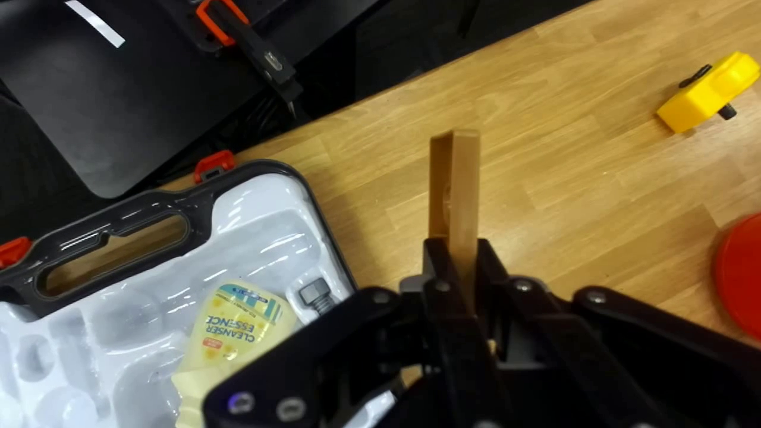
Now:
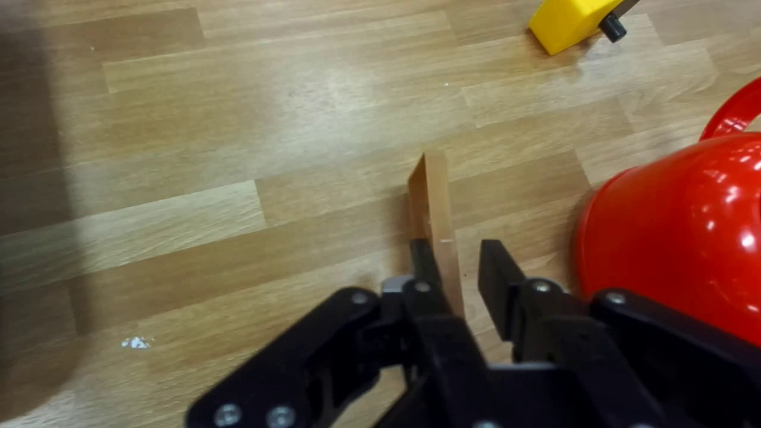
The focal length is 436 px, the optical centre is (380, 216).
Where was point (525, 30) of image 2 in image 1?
[653, 115]
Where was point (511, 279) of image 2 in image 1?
on the gripper
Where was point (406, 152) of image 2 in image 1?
[588, 230]
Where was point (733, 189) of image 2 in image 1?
out of view
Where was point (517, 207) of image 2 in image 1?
[669, 255]
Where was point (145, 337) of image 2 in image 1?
hidden
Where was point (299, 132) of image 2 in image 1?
[516, 230]
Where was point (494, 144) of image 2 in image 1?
[646, 211]
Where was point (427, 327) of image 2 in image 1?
on the gripper
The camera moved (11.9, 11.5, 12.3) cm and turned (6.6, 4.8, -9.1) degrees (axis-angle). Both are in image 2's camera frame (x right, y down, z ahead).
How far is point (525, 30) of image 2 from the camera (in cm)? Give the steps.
In image 1: (653, 115)
Lens distortion: small
Without the rotation = (653, 115) rotated by (-6.6, -4.8, 9.1) degrees = (609, 209)
Parallax in y = 209 − 30 = 179 px
Pixels from centre = 209 − 216 = -7 px
Depth = (focal length × move down − pixels from centre × move ahead) / parallax = (436 × 11.5 − (-7) × 12.3) / 179 = (5014 − (-86.1)) / 179 = 5100.1 / 179 = 28.5 cm
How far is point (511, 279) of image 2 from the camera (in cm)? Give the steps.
In image 1: it moves with the camera, so can't triangulate
Depth by eye ≈ 13.7 cm
